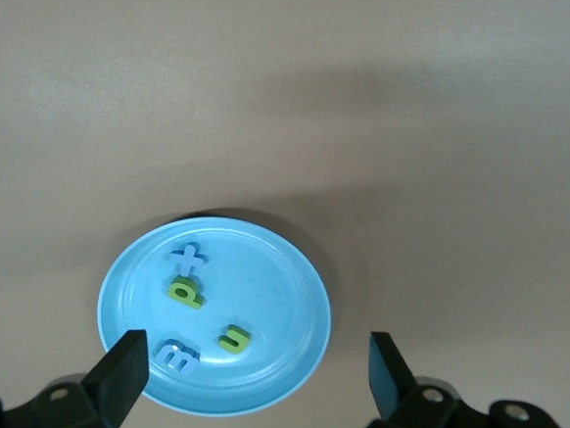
> Camera distance of the surface at 155,109, in centimeters? A rough figure will do.
30
> Estimate, in the real 3D scene, the distance from the surface at 384,177 to the surface at 235,134. Report lengths in centimeters. A rough figure will do.
13
> Which one is deeper in the image, the surface at 400,229 or the surface at 544,380?
surface at 544,380
> which of the surface at 384,177 and the surface at 403,388 does the camera see from farther away
surface at 384,177
> What depth does the camera see the surface at 550,44 at, in centimeters? A rough figure will do.
30
> I need to know: is the surface at 235,134 over 70 cm from the camera? Yes or no?
no
> Judging from the image, how far is the surface at 544,380 from the surface at 403,388, in centimeters? A rough figure will do.
39
> If you stretched a string from the surface at 400,229 straight to the surface at 550,44, how long would it be, in centimeters? A rough figure will do.
19
